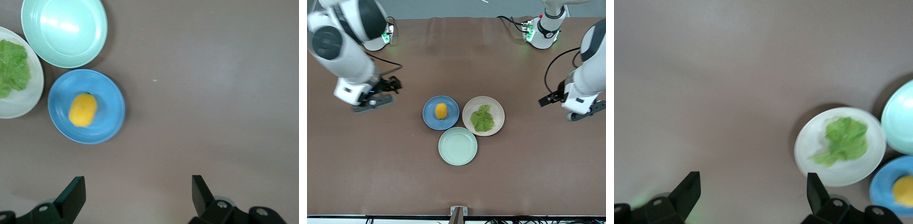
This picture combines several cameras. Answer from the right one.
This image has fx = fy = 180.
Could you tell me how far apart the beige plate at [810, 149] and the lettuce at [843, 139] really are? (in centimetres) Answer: ~9.0 cm
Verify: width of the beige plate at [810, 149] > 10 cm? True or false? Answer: True
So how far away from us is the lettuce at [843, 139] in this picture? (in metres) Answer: ~0.470 m
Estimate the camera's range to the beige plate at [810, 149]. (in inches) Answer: ~19.4 in
